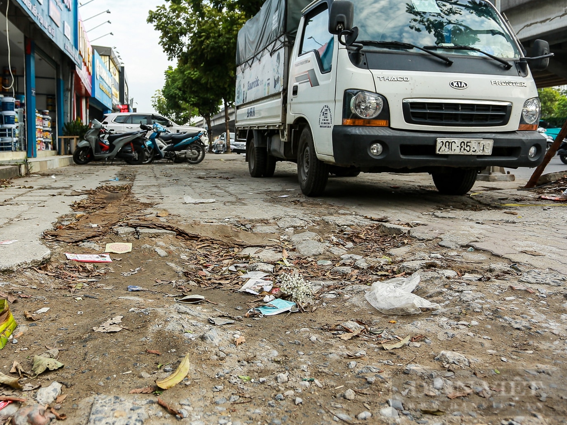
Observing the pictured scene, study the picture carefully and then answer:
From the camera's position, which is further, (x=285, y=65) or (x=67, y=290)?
(x=285, y=65)

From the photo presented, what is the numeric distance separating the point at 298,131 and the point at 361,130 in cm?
170

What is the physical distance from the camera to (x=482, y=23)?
530cm

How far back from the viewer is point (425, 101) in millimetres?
4685

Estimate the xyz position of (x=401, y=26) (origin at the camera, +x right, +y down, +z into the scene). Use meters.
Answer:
(1.17, -1.85, 5.06)

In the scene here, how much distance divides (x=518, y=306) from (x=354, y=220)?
2055mm

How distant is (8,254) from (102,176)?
6.91m

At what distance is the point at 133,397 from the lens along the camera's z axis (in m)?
1.61

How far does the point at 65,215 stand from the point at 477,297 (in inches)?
140

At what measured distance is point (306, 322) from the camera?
226 cm

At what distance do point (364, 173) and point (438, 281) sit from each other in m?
6.63

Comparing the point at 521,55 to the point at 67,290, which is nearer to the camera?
the point at 67,290

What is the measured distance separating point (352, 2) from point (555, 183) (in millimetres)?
3645

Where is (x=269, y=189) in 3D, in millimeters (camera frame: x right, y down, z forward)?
(-172, -299, 6654)

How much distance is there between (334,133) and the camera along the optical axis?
4.75m

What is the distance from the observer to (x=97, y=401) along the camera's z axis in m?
1.58

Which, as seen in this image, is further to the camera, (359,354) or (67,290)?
(67,290)

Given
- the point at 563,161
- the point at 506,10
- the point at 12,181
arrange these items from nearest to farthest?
the point at 12,181
the point at 563,161
the point at 506,10

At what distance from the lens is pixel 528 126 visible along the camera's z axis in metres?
5.03

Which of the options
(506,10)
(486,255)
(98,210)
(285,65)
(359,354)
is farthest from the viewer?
(506,10)

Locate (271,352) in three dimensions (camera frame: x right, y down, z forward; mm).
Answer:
(-44, 520, 1963)

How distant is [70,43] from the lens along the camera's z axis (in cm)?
1760

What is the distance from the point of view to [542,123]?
2586 centimetres
